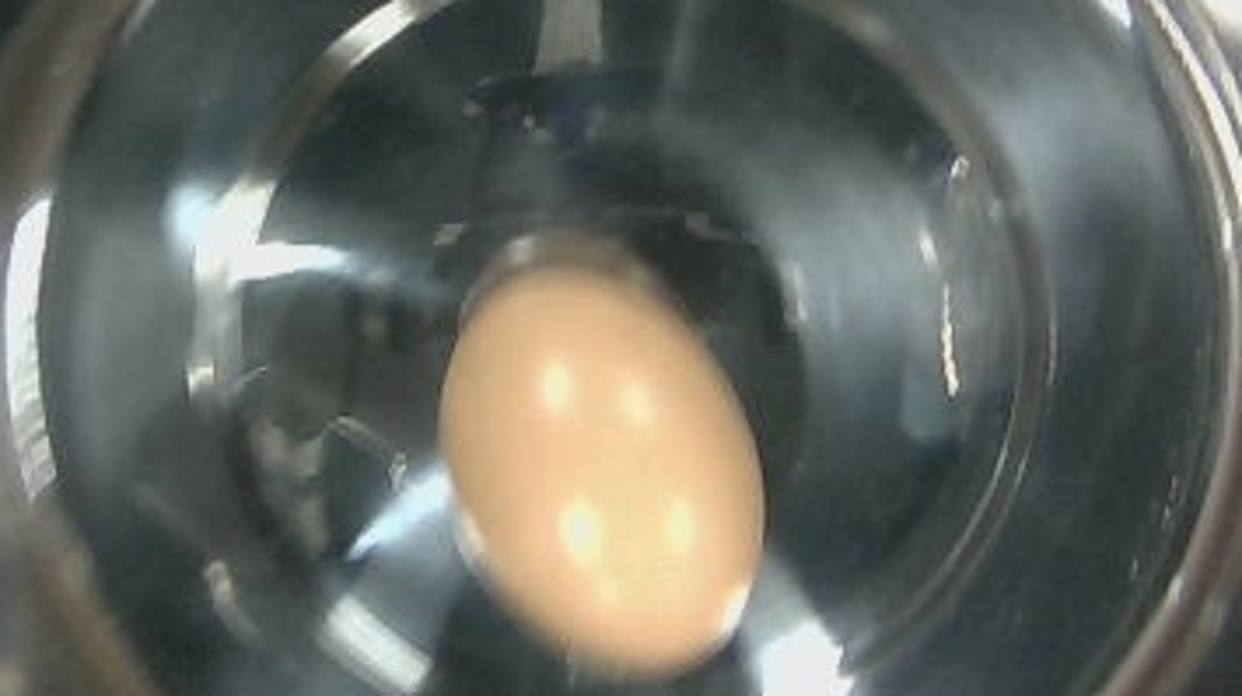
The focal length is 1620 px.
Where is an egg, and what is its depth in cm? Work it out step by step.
Position in the image: (600, 449)
Edges: (555, 266), (652, 675)
Apparent size = sqrt((652 - 555)^2 + (675 - 266)^2) = 420 px
Actual size: about 6.3 cm
Depth = focal length * actual size / apparent size = 1620 * 6.3 / 420 = 24.3 cm
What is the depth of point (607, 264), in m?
0.249
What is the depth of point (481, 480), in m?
0.238
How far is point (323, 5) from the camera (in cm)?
23.8
